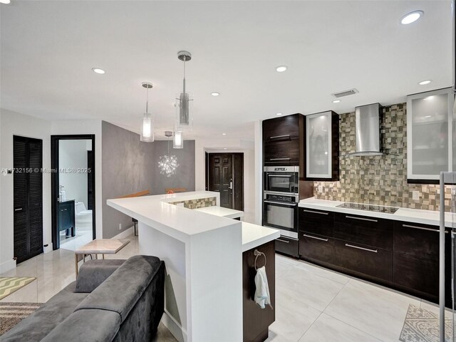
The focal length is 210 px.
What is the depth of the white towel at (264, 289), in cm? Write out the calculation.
Opposite edges: (257, 268), (264, 308)
Physical size ≈ 31.2 cm
Apparent size = √((264 - 257)² + (308 - 268)²) = 41 px
Distance = focal length · physical size / apparent size = 210 · 31.2 / 41 = 159.8 cm
